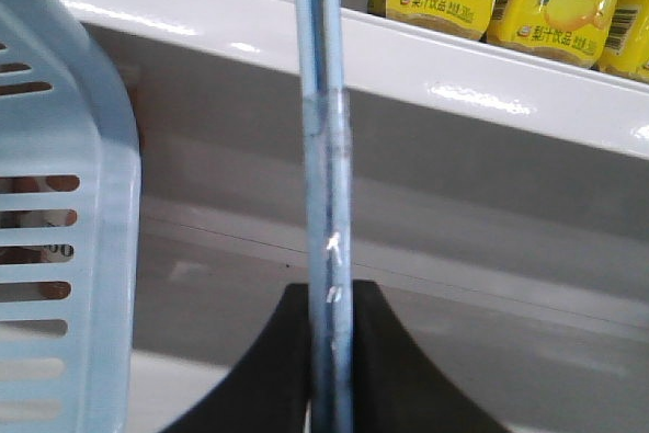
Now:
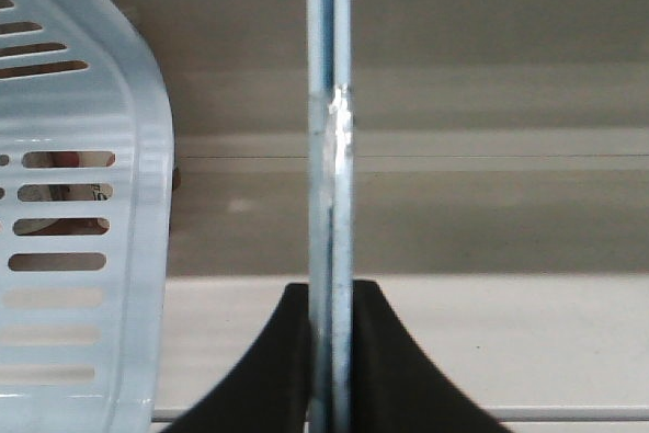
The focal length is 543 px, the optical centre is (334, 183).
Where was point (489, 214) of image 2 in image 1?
[427, 340]
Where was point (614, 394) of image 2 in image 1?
out of view
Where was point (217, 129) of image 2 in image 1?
[186, 201]
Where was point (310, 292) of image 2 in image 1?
on the gripper
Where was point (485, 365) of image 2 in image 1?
out of view
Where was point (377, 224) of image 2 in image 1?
hidden
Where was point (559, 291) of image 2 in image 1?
out of view
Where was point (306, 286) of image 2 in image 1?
on the gripper
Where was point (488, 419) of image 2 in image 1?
on the gripper
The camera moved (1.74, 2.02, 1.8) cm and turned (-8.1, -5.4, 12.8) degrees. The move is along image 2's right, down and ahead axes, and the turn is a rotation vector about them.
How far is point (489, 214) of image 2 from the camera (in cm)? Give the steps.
In image 1: (427, 340)
Lens distortion: small
With the camera's turn undone = (427, 340) rotated by (8.1, 5.4, -12.8) degrees = (501, 233)
Shift in y = 233 - 214 = 19 px
Pixels from centre = 233 - 183 = 50 px
Depth = (focal length * move down - pixels from centre * move ahead) / shift = (543 * 2.02 - 50 * 1.8) / 19 = (1096.86 - 90) / 19 = 1006.86 / 19 = 53.0 cm
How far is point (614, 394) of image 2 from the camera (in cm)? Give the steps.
In image 1: out of view, so can't triangulate
Depth by eye ≈ 34.3 cm
